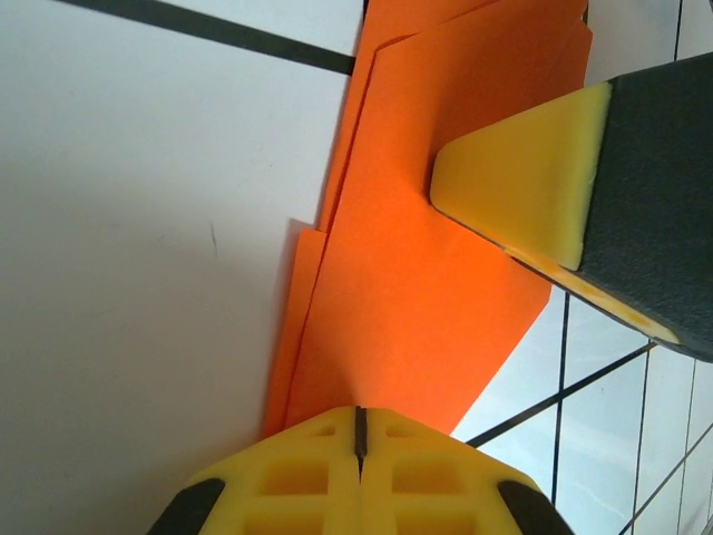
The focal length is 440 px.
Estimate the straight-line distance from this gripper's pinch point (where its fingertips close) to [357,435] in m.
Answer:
0.017

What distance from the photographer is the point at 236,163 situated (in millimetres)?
78

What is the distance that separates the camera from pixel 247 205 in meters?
0.080

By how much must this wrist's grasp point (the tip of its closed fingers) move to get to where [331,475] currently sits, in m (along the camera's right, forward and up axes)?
(-0.005, -0.028, 0.003)

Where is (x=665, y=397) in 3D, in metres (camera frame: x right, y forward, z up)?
(0.187, 0.262, -0.076)

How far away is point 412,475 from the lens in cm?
7.2

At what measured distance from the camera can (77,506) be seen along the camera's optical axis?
67mm

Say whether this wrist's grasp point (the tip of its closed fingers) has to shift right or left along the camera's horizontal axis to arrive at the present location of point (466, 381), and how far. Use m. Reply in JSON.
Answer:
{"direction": "right", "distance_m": 0.031}

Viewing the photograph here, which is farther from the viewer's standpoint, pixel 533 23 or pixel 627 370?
pixel 627 370

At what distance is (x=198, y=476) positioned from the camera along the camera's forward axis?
0.214 ft

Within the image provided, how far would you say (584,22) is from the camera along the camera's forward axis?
0.150 metres

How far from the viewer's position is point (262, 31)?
0.078 m

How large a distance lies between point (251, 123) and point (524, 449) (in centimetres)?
14.2

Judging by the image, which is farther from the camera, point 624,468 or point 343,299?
point 624,468

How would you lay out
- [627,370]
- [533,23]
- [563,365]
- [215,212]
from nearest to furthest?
[215,212]
[533,23]
[563,365]
[627,370]

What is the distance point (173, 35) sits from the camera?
0.069 metres

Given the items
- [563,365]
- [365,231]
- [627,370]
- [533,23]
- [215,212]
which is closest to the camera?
[215,212]

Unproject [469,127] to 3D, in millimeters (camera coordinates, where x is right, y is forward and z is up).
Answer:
(30, 116, 38)

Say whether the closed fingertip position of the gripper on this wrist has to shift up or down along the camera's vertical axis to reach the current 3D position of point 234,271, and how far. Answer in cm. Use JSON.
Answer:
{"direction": "up", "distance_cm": 3.4}

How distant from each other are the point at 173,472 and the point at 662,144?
0.337 ft

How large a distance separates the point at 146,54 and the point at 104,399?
54 mm

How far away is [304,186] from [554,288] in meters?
0.110

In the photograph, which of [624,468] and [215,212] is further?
[624,468]

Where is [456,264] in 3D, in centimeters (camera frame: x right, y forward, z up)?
(2.7, 11.7, 0.1)

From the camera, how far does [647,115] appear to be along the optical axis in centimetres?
7.7

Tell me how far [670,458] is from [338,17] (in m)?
0.332

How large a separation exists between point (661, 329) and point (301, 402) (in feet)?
0.238
